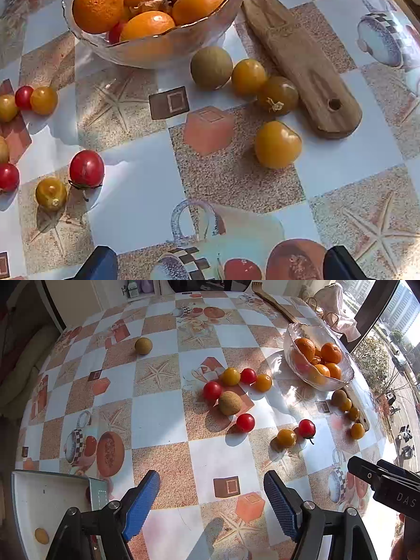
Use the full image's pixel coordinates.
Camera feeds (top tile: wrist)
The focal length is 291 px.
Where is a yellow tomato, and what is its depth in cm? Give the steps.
Position in the image: (277, 144)
Edge pixels: (257, 131), (293, 162)
Apparent span = √((293 − 257)² + (162 − 131)²) = 48 px
Actual span ≈ 2.5 cm
Depth = focal length × actual span / apparent span = 291 × 2.5 / 48 = 15.2 cm
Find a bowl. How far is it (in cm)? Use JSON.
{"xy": [195, 36], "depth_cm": 14.6}
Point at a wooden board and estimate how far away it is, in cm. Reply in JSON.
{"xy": [297, 49], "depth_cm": 16.7}
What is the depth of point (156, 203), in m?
0.16
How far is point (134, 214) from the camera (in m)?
0.16
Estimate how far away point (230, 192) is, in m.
0.16
